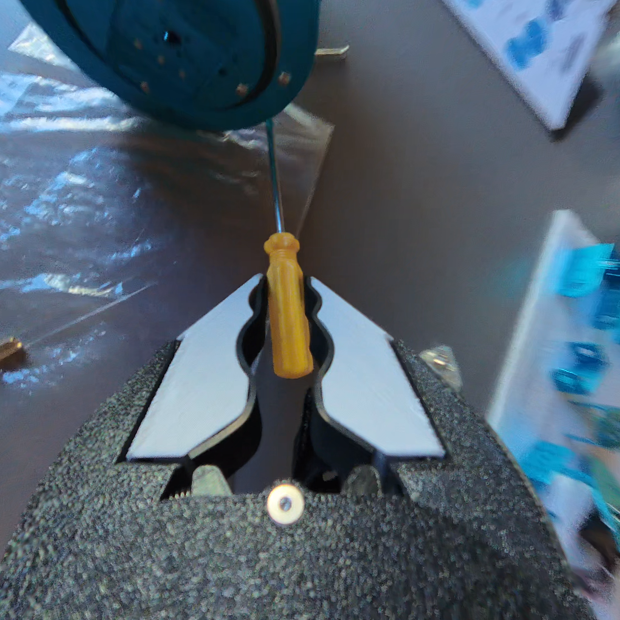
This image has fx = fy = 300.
<question>Is the screwdriver near (x=287, y=323) nearer to the point the photo was taken from than the point at (x=166, y=151)?
(A) Yes (B) No</question>
<answer>(A) Yes</answer>
<question>Which is nearer to the camera, would you say: the loose standoff near (x=0, y=353) or the point at (x=366, y=208)?
(A) the point at (x=366, y=208) (B) the loose standoff near (x=0, y=353)</question>
<answer>(B) the loose standoff near (x=0, y=353)</answer>
<question>nearer the camera? the point at (x=205, y=64) or the point at (x=542, y=14)
(A) the point at (x=205, y=64) (B) the point at (x=542, y=14)</question>
<answer>(A) the point at (x=205, y=64)</answer>
<question>Looking at this photo, what's the depth of the point at (x=41, y=327)?
(A) 488 millimetres (B) 261 millimetres (C) 140 millimetres (D) 914 millimetres</question>
<answer>(C) 140 millimetres</answer>
<question>What's the length of the vector from the screwdriver near (x=287, y=323) to the loose standoff near (x=0, y=353)?
(A) 261 millimetres (B) 134 millimetres</question>
<answer>(B) 134 millimetres</answer>
